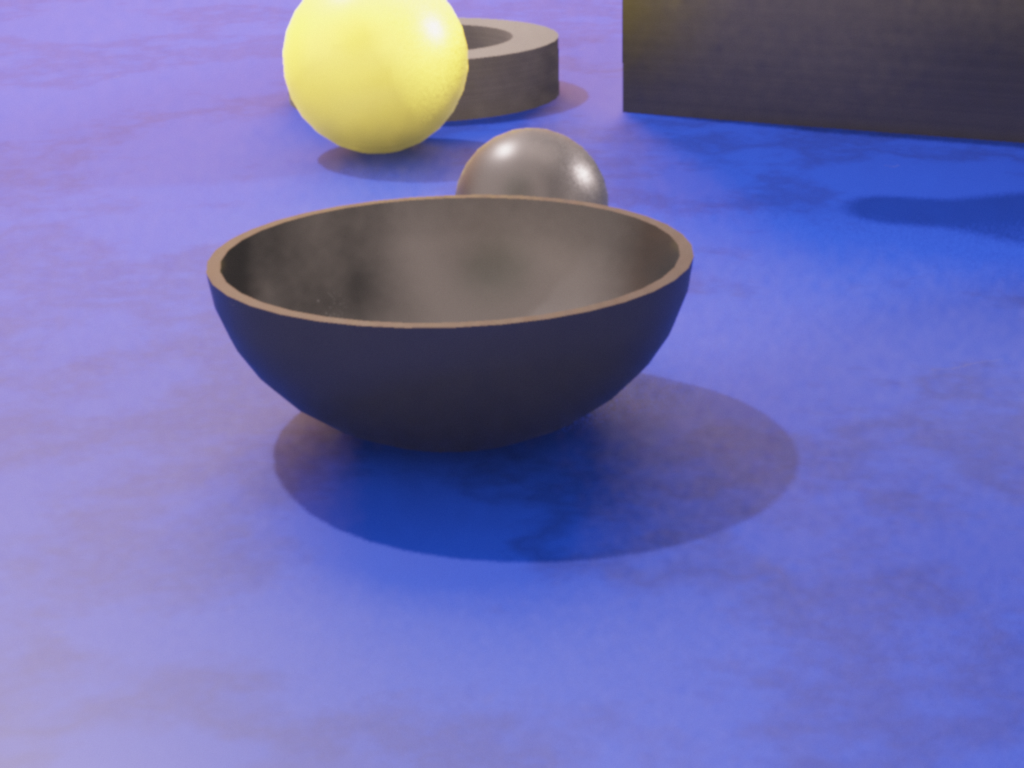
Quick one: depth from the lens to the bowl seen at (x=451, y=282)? Around 18 in
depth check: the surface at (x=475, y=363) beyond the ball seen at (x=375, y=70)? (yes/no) No
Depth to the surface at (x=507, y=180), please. Around 19 in
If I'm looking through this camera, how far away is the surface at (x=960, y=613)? Around 13 in
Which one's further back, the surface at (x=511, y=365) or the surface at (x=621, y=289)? The surface at (x=621, y=289)
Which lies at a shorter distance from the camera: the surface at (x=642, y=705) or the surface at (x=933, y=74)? The surface at (x=642, y=705)
